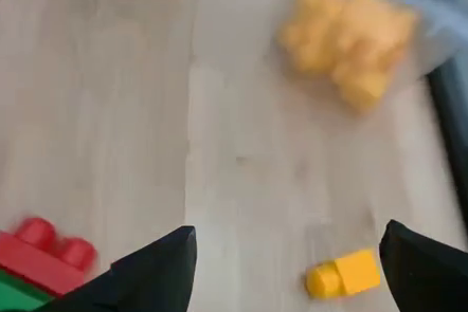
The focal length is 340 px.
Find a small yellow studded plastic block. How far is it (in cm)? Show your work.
Position in the image: (348, 274)
Edges: (336, 259), (349, 295)
Apparent size = √((349 - 336)² + (295 - 259)²) = 38 px
Real size ≈ 3.0 cm
Depth = focal length × real size / apparent size = 340 × 3.0 / 38 = 26.8 cm
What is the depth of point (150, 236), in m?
0.275
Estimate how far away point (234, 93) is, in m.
0.347
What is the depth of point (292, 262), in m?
0.303
